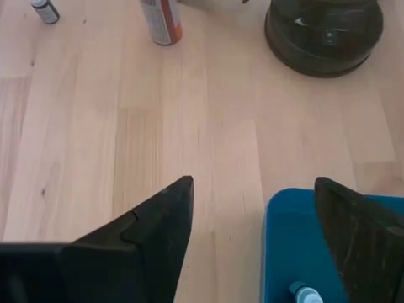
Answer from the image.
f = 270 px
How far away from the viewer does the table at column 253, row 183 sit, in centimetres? 25.7 centimetres, roughly.
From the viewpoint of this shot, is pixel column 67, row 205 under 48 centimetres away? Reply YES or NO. YES
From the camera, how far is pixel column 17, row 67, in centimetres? About 31.5 centimetres from the camera.
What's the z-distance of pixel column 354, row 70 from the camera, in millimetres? The depth is 290 millimetres.
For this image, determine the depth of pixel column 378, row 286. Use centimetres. Looks like 6.5 centimetres.
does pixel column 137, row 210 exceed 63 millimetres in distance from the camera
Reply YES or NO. YES
